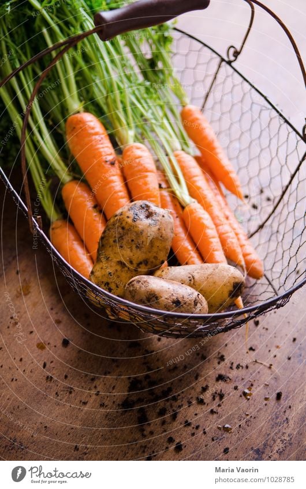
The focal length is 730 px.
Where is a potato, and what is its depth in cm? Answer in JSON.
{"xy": [132, 245], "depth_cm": 64.2}
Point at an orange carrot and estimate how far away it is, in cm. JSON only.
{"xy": [239, 231], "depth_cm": 75.1}
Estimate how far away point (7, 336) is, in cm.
67.4
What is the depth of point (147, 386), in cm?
65.9
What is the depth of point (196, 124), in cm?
78.1
